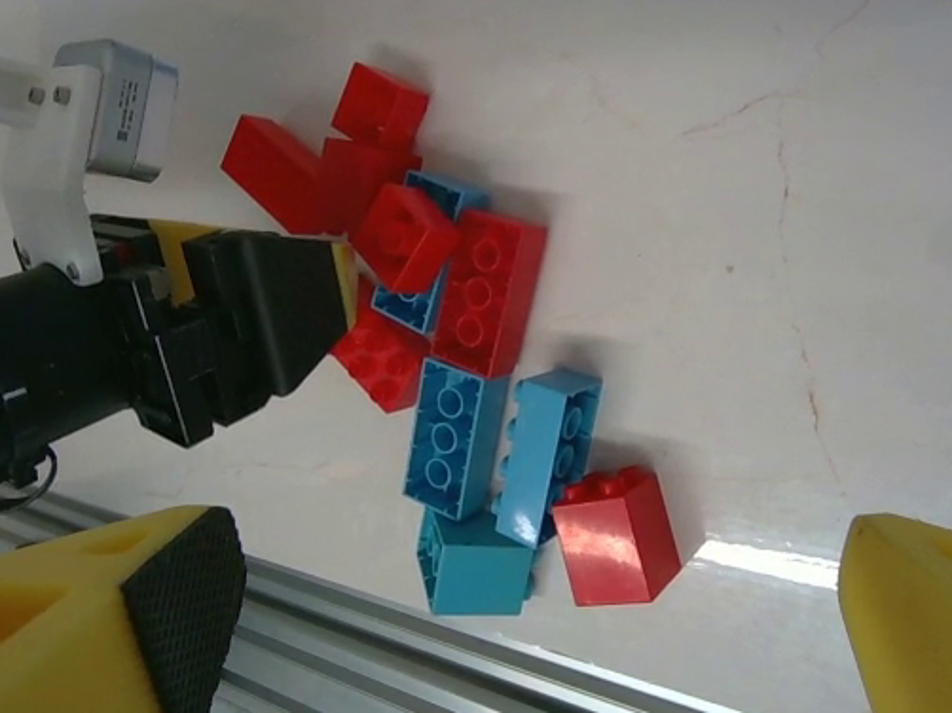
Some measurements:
(1) Quick one: the red lego at [613, 524] narrower than 7.4 centimeters? Yes or no?
Solution: yes
(2) Is the light blue lego at [475, 571] too wide to go between the gripper's fingers at their full opening of 6.1 centimeters? Yes or no?
Solution: no
